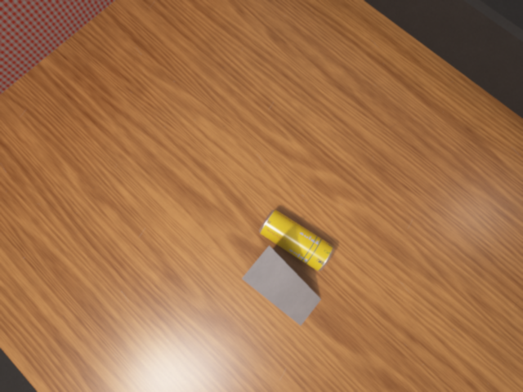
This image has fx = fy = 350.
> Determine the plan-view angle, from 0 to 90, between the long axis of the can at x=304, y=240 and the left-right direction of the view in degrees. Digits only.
33
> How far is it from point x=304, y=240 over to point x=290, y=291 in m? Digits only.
0.09
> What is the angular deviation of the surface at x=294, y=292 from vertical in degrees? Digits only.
37
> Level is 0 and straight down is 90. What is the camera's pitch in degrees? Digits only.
77
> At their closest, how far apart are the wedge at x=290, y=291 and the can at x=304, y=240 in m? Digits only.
0.02
